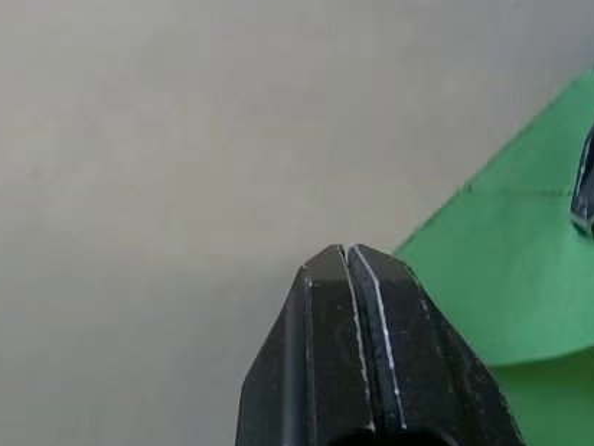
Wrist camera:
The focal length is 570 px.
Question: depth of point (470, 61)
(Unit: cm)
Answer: About 13 cm

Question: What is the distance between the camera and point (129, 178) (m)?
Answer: About 0.12 m

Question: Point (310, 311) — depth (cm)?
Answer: About 7 cm

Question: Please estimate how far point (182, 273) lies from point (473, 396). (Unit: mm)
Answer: About 62 mm

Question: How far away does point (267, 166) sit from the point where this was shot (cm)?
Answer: About 12 cm

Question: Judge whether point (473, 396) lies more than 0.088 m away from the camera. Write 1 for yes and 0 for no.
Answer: 0

